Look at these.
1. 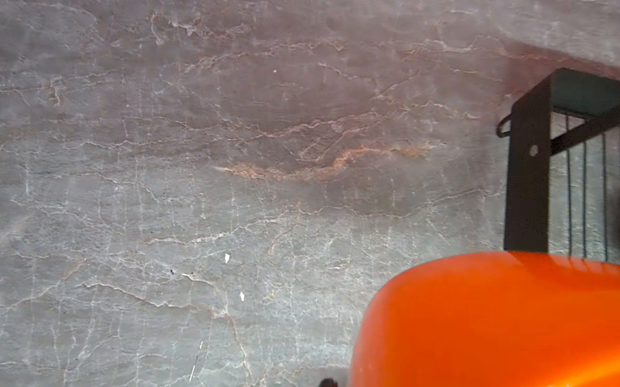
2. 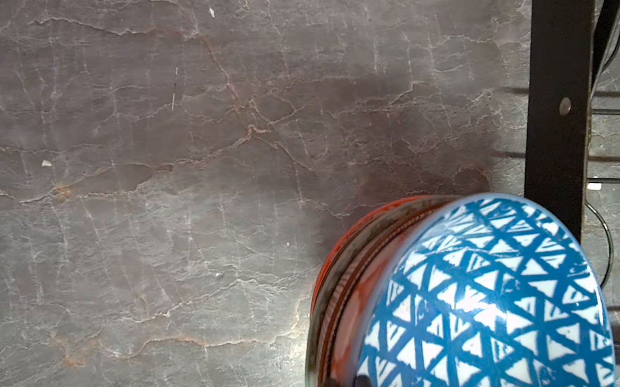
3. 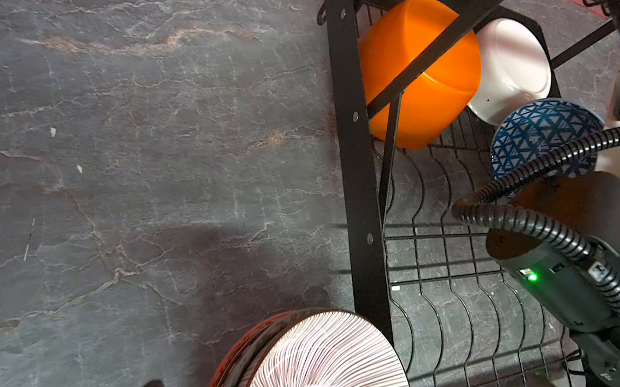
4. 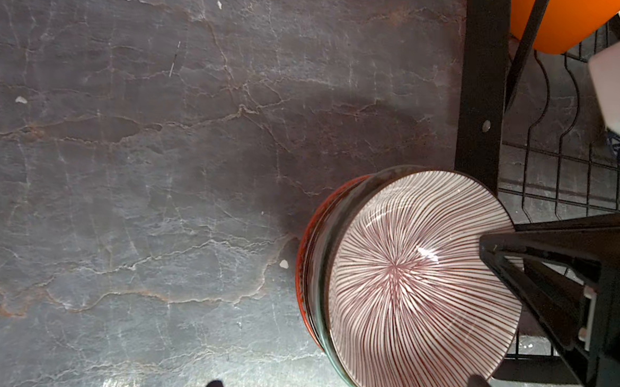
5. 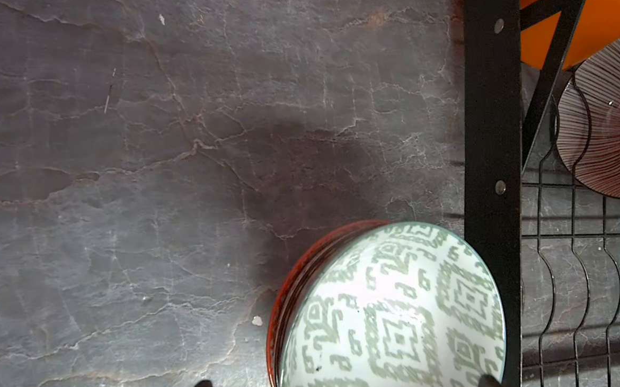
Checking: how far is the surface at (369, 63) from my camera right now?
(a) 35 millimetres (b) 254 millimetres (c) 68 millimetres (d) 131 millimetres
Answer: (b)
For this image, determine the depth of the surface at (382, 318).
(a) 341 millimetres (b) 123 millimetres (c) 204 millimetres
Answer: (c)
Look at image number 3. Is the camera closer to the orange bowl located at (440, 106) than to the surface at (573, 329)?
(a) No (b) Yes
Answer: (a)
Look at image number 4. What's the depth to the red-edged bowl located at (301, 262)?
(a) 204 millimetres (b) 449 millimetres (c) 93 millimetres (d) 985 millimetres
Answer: (a)
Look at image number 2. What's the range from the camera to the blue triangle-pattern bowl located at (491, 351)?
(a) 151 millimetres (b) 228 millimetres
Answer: (a)
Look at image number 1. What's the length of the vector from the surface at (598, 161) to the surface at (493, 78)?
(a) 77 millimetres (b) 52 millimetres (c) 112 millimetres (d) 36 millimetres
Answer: (c)
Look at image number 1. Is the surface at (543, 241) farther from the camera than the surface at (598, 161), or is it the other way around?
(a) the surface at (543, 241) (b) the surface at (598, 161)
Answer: (b)
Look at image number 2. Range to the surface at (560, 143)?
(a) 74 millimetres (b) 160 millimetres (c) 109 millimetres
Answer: (b)
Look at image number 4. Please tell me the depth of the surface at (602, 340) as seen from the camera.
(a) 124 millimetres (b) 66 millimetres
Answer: (a)
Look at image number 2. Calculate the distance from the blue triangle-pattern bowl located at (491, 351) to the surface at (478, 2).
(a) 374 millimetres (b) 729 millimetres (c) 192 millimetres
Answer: (c)
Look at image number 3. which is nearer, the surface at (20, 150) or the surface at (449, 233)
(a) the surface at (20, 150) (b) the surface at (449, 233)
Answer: (a)
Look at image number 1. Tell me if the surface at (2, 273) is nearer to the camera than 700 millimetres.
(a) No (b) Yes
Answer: (b)
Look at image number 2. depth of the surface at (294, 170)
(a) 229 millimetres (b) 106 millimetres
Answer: (a)
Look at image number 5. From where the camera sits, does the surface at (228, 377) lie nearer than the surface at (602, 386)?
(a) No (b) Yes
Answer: (b)
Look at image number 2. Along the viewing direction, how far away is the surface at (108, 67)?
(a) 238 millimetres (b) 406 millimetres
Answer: (a)
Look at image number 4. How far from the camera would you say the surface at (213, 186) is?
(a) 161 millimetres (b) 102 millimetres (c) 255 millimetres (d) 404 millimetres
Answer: (c)
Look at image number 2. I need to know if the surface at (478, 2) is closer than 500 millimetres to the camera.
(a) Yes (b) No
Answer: (a)
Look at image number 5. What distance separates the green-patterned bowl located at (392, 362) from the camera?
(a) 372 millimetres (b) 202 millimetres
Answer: (b)
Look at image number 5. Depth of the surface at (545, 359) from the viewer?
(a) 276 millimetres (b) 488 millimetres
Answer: (a)
